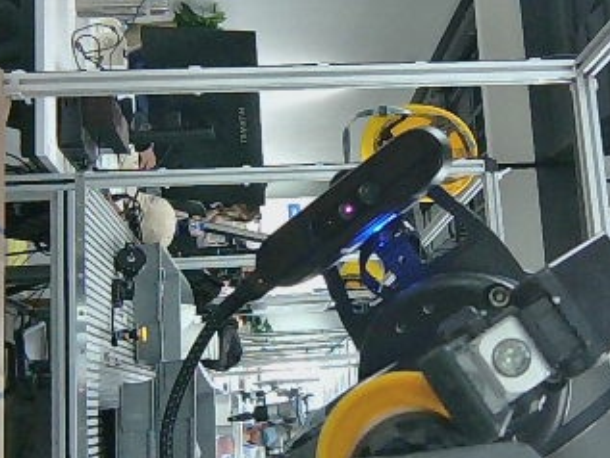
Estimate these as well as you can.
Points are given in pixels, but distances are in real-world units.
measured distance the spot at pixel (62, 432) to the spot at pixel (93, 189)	539mm
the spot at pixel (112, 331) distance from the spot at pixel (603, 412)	1940mm
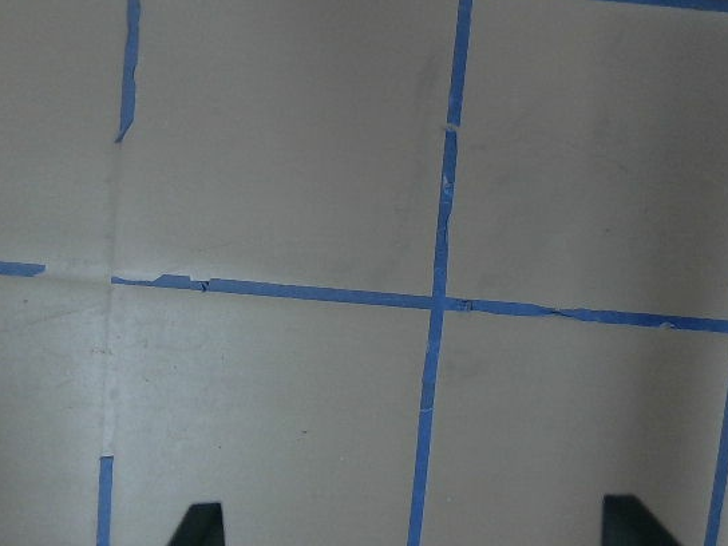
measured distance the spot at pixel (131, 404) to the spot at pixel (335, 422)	159mm
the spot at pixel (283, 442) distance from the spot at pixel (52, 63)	335mm
